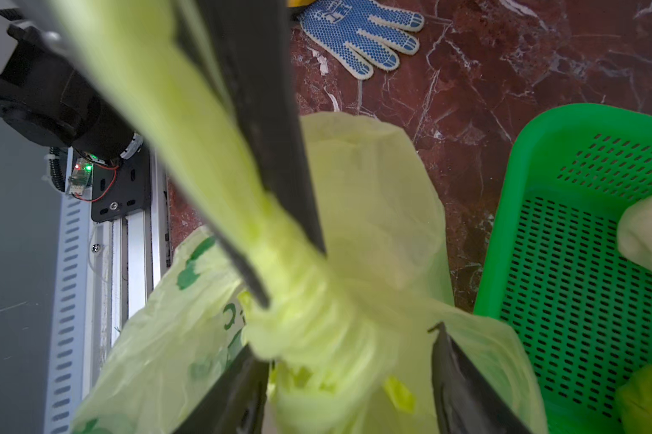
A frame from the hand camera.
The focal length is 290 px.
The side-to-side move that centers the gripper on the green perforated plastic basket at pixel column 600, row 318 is 24.0 cm right.
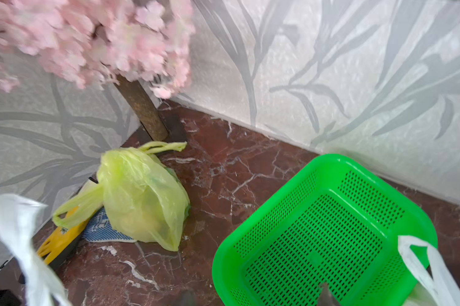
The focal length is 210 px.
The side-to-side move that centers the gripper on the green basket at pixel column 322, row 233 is 15.8 cm right.
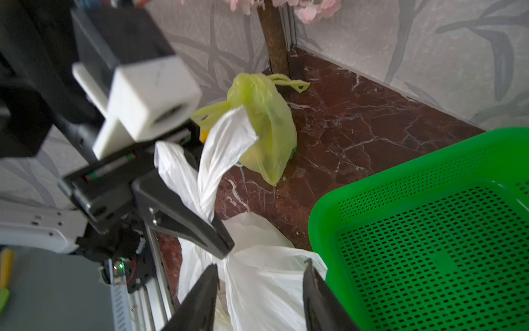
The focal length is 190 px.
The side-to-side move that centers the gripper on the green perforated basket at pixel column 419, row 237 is 27.9 cm right.
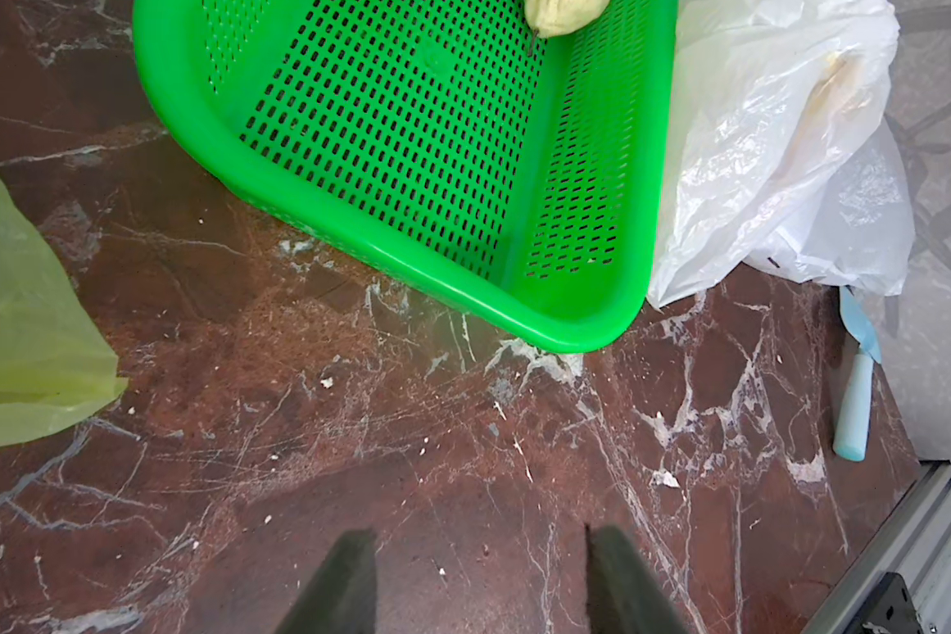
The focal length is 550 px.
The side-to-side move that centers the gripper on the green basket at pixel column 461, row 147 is 1.4 cm left.
